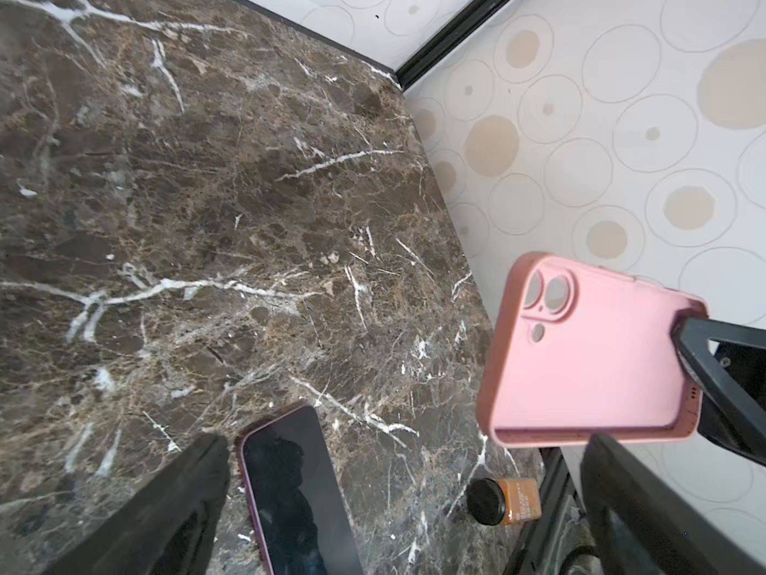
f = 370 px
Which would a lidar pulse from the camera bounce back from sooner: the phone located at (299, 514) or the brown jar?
the phone

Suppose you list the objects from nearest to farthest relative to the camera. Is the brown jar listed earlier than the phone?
no

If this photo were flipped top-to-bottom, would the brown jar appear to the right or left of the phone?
right

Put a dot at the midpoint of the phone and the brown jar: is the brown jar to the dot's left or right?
right

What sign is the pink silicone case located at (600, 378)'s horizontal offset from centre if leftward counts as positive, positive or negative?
negative

